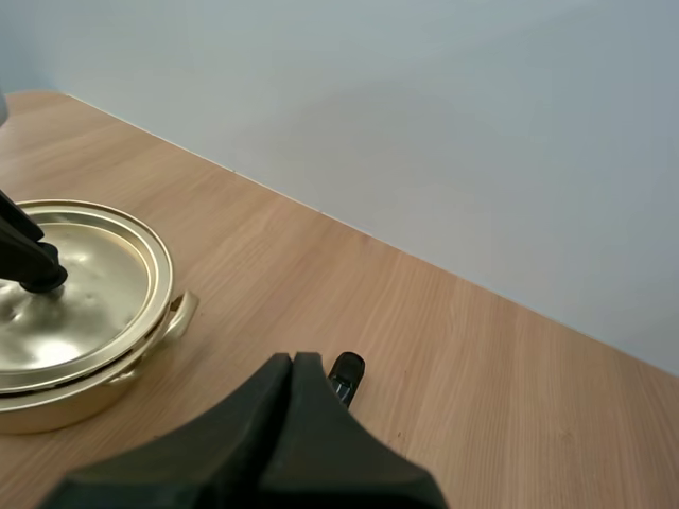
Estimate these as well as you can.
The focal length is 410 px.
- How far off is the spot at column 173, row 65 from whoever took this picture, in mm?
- ~519 mm
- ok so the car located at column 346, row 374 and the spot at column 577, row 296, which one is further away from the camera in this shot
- The spot at column 577, row 296
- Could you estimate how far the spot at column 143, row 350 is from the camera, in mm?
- ~274 mm
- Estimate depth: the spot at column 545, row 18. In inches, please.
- ~14.0 in
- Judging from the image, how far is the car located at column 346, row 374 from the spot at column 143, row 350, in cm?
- ~16.4 cm
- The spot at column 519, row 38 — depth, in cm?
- ~37.2 cm
